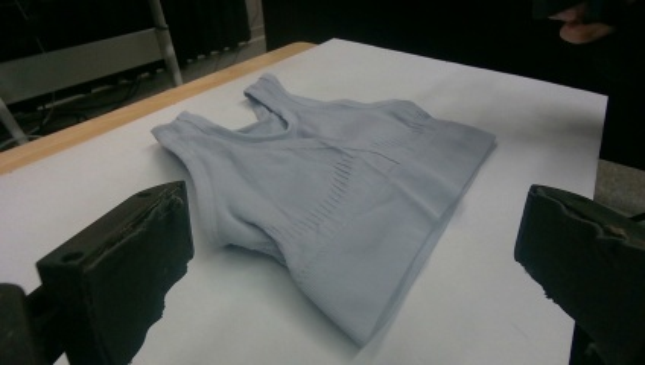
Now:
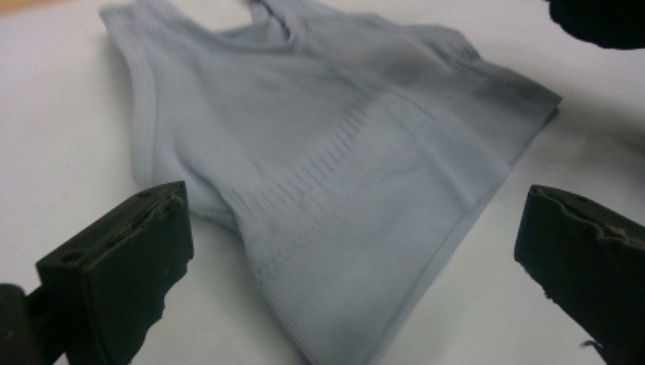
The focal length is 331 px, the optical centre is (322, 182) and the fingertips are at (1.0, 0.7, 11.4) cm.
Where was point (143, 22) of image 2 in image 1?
[187, 132]
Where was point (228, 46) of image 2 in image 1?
[248, 138]
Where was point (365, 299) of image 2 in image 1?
[371, 285]
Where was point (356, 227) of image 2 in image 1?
[357, 241]
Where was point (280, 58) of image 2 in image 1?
[285, 141]
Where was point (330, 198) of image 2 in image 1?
[336, 225]
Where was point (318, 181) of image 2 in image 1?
[326, 215]
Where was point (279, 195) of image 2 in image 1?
[302, 227]
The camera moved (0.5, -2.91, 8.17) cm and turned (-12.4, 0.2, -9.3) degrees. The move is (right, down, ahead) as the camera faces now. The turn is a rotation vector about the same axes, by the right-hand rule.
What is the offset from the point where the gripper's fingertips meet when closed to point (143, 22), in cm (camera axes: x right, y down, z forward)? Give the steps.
Match in image 1: (187, 132)
Lens distortion: small
Corrected for the turn = (187, 132) rotated by (12.4, -0.2, 9.3) degrees = (193, 32)
Parallax in x = 193 − 143 = 50 px
Pixels from centre = 193 − 322 = -129 px
Depth = (focal length × move right − pixels from centre × move ahead) ÷ parallax = (331 × 0.5 − (-129) × 8.17) ÷ 50 = (165.5 − (-1053.93)) ÷ 50 = 1219.43 ÷ 50 = 24.4 cm
Right of the camera ≈ -13.3 cm
Down from the camera ≈ -12.0 cm
Offset = (right, down, depth) − fingertips = (-13.3, -12.0, 24.4) − (1.0, 0.7, 11.4) = (-14.3, -12.7, 13.0) cm
If I closed now, would that point be between the fingertips? no
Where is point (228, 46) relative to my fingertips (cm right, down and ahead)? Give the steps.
Match in image 1: (248, 138)
Lens distortion: small
Corrected for the turn = (248, 138) rotated by (12.4, -0.2, 9.3) degrees = (257, 49)
Parallax in x = 257 − 228 = 29 px
Pixels from centre = 257 − 322 = -65 px
Depth = (focal length × move right − pixels from centre × move ahead) ÷ parallax = (331 × 0.5 − (-65) × 8.17) ÷ 29 = (165.5 − (-531.05)) ÷ 29 = 696.55 ÷ 29 = 24.0 cm
Right of the camera = (x − centre x) × depth ÷ focal length = (228 − 322) × 24.0 ÷ 331 = -6.8 cm
Down from the camera = (y − centre y) × depth ÷ focal length = (46 − 182) × 24.0 ÷ 331 = -9.9 cm
Offset = (right, down, depth) − fingertips = (-6.8, -9.9, 24.0) − (1.0, 0.7, 11.4) = (-7.8, -10.6, 12.6) cm
If I closed now, would that point be between the fingertips? no
